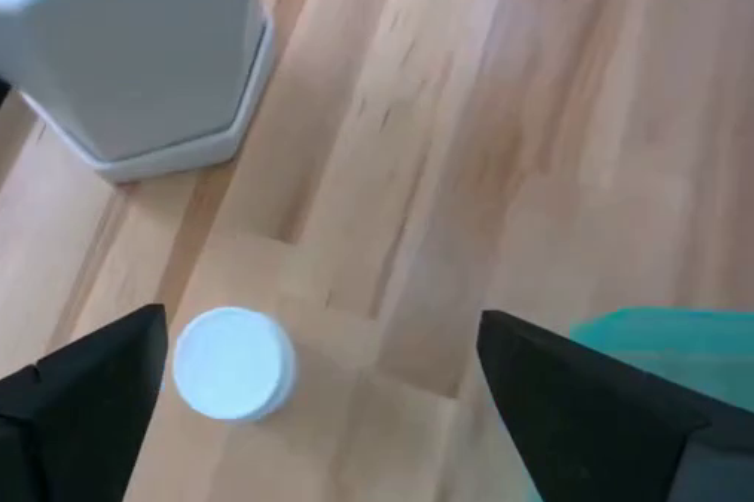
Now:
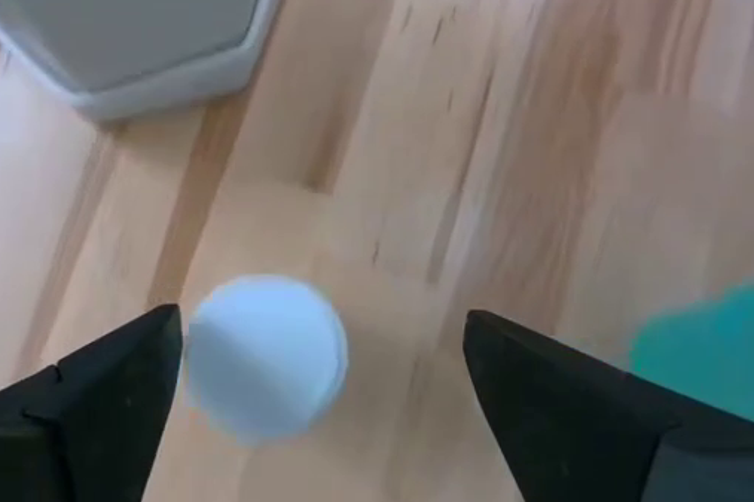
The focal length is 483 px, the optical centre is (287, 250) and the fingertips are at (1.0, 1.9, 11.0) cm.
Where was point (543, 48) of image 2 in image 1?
[465, 138]
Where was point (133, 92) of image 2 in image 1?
[142, 162]
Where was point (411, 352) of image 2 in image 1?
[354, 373]
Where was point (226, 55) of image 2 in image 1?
[217, 137]
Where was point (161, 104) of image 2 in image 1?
[164, 171]
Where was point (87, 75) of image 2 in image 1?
[107, 147]
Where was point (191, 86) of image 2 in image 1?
[188, 159]
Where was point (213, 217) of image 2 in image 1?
[202, 259]
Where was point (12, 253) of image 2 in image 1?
[39, 282]
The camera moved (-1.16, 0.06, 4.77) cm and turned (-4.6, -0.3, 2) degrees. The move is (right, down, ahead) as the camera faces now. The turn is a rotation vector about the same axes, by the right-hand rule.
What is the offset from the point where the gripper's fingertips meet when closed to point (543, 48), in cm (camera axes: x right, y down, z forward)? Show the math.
In image 1: (465, 138)
Lens distortion: small
Without the rotation = (465, 138) rotated by (4.6, 0.3, -2) degrees = (467, 90)
Shift in x = 467 - 543 = -76 px
Pixels from centre = 467 - 287 = 180 px
Depth = (focal length × move right - pixels from centre × move ahead) / shift = (483 × (-1.16) - 180 × 4.77) / (-76) = (-560.28 - 858.6) / (-76) = -1418.88 / (-76) = 18.7 cm
Right of the camera = (x - centre x) × depth / focal length = (543 - 287) × 18.7 / 483 = 9.9 cm
Down from the camera = (y - centre y) × depth / focal length = (48 - 250) × 18.7 / 483 = -7.8 cm
From the fingertips = (right, down, depth) - fingertips = (9.9, -7.8, 18.7) - (1.0, 1.9, 11.0) = (8.9, -9.7, 7.7) cm
Between the fingers? no
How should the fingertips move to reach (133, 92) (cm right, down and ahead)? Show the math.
In image 1: (142, 162)
Lens distortion: small
Without the rotation = (142, 162) rotated by (4.6, 0.3, -2) degrees = (139, 127)
Shift in y = 127 - 92 = 35 px
Pixels from centre = 127 - 250 = -123 px
Depth = (focal length × move down - pixels from centre × move ahead) / shift = (483 × 0.06 - (-123) × 4.77) / 35 = (28.98 - (-586.71)) / 35 = 615.69 / 35 = 17.6 cm
Right of the camera = (x - centre x) × depth / focal length = (133 - 287) × 17.6 / 483 = -5.6 cm
Down from the camera = (y - centre y) × depth / focal length = (92 - 250) × 17.6 / 483 = -5.8 cm
From the fingertips = (right, down, depth) - fingertips = (-5.6, -5.8, 17.6) - (1.0, 1.9, 11.0) = (-6.6, -7.7, 6.6) cm
Between the fingers? no
